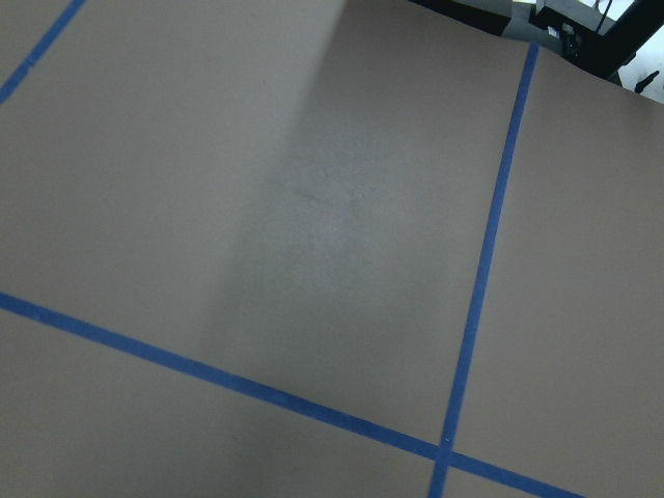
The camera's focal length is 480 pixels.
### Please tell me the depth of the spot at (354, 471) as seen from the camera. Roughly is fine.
32 cm

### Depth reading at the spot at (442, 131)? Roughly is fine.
43 cm

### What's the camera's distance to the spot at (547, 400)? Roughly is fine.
36 cm

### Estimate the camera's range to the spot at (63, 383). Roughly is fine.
31 cm

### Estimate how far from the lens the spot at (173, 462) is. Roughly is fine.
30 cm

